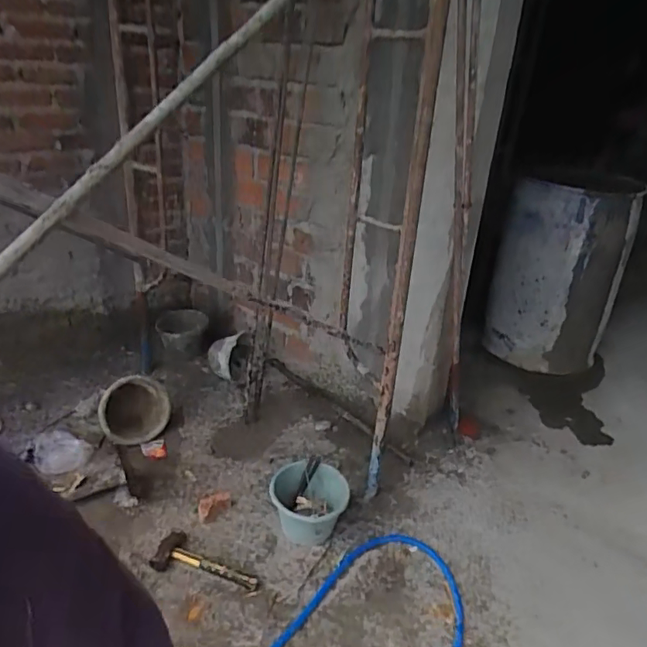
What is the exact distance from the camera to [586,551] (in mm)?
1705

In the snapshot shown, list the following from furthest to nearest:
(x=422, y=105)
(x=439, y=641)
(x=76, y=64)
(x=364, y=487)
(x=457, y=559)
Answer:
(x=76, y=64), (x=364, y=487), (x=457, y=559), (x=439, y=641), (x=422, y=105)

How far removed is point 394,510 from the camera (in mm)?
1781

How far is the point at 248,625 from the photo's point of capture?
4.570 feet

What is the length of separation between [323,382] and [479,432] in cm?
69.7

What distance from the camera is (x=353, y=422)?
6.928ft

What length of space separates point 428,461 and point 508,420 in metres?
0.465

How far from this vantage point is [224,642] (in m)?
1.357

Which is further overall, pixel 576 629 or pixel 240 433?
pixel 240 433

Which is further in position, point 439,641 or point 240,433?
point 240,433

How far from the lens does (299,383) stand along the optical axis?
2445 mm

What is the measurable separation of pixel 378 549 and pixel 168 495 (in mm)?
735

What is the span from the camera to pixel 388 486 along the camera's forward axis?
6.018 ft

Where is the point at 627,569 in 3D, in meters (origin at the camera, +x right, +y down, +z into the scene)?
(0.947, 0.769, 1.643)

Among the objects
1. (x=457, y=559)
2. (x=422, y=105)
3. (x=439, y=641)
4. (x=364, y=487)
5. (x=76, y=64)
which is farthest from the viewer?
(x=76, y=64)

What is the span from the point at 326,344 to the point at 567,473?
1058 mm

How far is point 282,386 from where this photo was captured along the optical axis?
7.828 ft

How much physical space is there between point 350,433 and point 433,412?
0.338 meters

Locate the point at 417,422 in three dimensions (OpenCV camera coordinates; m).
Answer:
(0.378, 0.400, 2.120)

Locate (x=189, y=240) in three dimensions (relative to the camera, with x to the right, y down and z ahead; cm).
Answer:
(-70.8, -44.1, 279.5)

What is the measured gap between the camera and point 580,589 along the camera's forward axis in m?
1.559

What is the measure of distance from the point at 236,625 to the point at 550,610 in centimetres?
86.8
